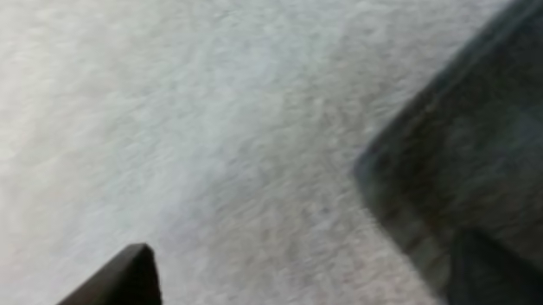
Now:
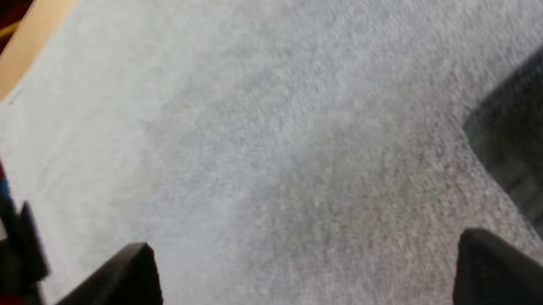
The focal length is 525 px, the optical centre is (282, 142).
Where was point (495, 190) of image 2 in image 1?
[391, 249]
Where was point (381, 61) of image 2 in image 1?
[250, 101]
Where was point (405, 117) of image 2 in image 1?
[283, 166]
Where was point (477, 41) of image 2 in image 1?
[351, 74]
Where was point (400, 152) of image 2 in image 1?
[283, 208]
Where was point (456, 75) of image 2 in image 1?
[330, 117]
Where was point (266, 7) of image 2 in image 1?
[115, 38]
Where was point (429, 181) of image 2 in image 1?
[317, 242]
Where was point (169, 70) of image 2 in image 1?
[17, 117]
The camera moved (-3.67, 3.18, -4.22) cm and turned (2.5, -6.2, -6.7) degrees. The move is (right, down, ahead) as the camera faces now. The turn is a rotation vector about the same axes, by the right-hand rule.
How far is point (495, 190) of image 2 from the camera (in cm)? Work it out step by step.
In image 1: (391, 249)
Lens distortion: small
With the camera's turn undone = (391, 249) rotated by (-2.5, 6.2, 6.7) degrees = (438, 292)
Shift in y = 292 − 190 = 102 px
Pixels from centre = 292 − 142 = 150 px
Depth = (focal length × move down − pixels from centre × move ahead) / shift = (525 × 3.18 − 150 × (-4.22)) / 102 = (1669.5 − (-633)) / 102 = 2302.5 / 102 = 22.6 cm
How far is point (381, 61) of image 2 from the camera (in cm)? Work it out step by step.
In image 1: (250, 101)
Lens distortion: small
With the camera's turn undone = (250, 101) rotated by (-2.5, 6.2, 6.7) degrees = (310, 124)
Shift in x = 310 − 381 = -71 px
Pixels from centre = 310 − 282 = 28 px
Depth = (focal length × move right − pixels from centre × move ahead) / shift = (525 × (-3.67) − 28 × (-4.22)) / (-71) = (-1926.75 − (-118.16)) / (-71) = -1808.59 / (-71) = 25.5 cm
